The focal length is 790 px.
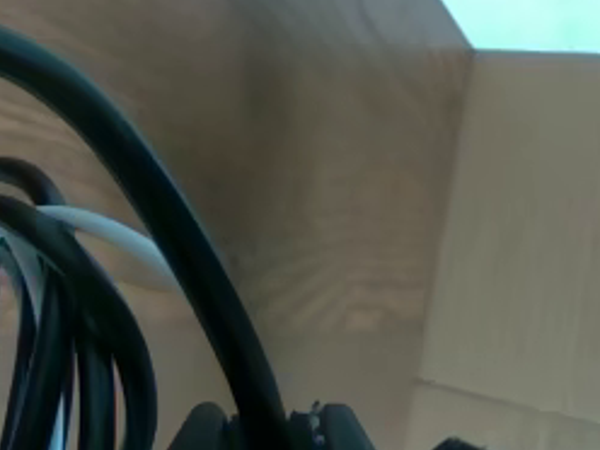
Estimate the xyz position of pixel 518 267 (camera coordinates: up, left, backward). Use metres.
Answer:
(-0.048, -0.254, -0.929)

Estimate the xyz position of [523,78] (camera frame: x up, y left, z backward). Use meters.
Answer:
(0.179, -0.271, -0.954)

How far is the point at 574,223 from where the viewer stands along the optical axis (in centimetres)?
90.8

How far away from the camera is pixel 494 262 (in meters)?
0.94

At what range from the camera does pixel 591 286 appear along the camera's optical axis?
0.89 meters

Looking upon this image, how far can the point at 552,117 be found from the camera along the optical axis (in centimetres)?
93.3

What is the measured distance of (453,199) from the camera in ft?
3.18

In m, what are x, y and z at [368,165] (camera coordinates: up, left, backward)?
(0.055, -0.062, -0.716)

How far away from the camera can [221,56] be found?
0.47 m

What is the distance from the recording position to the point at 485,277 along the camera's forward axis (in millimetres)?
944

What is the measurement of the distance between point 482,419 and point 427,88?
1.269 ft

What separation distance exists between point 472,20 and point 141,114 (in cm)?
59.0

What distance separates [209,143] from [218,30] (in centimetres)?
6.8

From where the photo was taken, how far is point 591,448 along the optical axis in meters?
0.88

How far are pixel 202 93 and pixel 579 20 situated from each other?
55.0 centimetres

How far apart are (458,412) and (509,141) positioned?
1.070 feet

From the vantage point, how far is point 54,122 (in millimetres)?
347

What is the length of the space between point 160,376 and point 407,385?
1.743ft
